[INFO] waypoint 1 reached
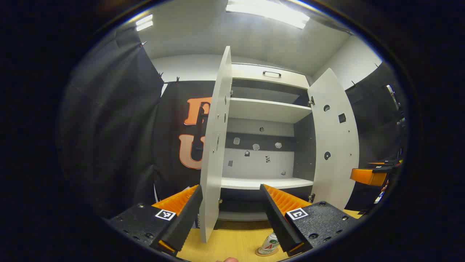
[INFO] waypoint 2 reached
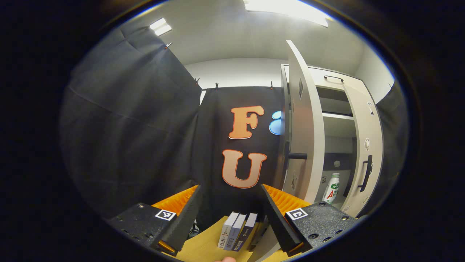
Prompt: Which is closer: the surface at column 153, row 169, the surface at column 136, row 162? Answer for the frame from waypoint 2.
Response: the surface at column 136, row 162

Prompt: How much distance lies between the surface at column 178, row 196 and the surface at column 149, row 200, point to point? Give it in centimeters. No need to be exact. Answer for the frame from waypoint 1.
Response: about 102cm

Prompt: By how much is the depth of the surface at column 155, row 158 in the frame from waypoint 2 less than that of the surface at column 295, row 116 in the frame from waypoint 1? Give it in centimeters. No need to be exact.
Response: 10cm

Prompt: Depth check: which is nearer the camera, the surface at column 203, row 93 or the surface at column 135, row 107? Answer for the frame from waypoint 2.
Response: the surface at column 135, row 107

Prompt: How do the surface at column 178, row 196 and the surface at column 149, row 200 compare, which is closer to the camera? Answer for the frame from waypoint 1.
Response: the surface at column 178, row 196

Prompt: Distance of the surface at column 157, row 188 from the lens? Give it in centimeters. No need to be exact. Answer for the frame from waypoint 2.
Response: about 51cm

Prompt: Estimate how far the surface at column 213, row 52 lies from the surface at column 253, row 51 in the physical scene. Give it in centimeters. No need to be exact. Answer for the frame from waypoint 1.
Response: about 82cm

